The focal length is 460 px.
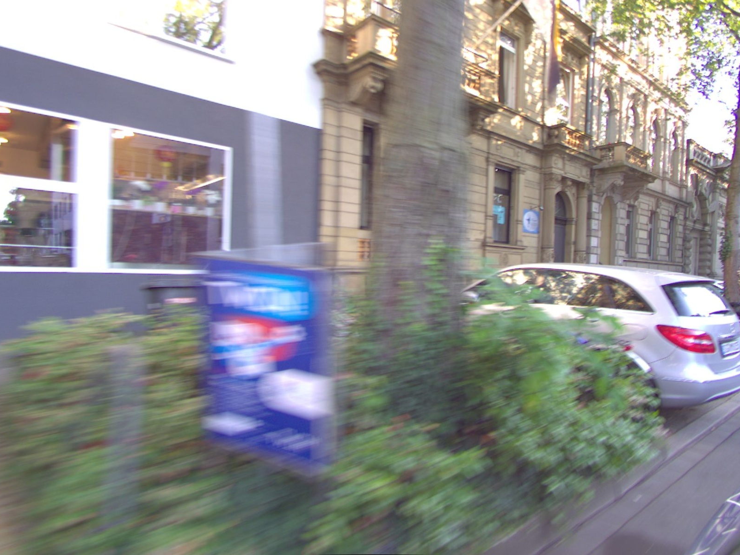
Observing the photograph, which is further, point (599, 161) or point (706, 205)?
point (706, 205)

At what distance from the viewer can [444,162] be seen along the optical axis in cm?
279

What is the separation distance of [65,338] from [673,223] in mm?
26260

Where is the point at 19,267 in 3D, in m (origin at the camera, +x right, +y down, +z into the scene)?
(-4.80, -0.14, 6.32)

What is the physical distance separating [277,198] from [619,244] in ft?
61.5

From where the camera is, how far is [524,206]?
45.8ft

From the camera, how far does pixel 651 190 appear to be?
1972 centimetres

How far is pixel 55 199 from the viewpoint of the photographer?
6597 millimetres

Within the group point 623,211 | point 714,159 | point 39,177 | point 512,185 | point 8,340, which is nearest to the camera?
point 8,340

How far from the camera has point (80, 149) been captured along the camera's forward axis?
22.0ft

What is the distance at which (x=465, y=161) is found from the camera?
2.87 m

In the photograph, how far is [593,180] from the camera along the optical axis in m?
15.9

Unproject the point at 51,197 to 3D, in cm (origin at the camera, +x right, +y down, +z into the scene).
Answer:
(-455, -110, 657)

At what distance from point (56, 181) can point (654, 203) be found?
21926 mm

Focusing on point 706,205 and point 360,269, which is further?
point 706,205

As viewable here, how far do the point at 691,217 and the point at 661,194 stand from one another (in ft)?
14.1

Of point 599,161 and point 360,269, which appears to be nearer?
point 360,269

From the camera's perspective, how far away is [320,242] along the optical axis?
7.71ft

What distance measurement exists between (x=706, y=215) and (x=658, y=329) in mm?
26962

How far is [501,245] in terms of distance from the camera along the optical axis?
1327 centimetres

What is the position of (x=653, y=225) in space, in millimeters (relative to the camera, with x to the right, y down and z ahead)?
(13134, -2321, 21118)

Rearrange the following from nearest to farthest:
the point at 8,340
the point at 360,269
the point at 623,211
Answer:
the point at 360,269, the point at 8,340, the point at 623,211

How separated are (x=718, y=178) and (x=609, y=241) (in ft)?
41.3
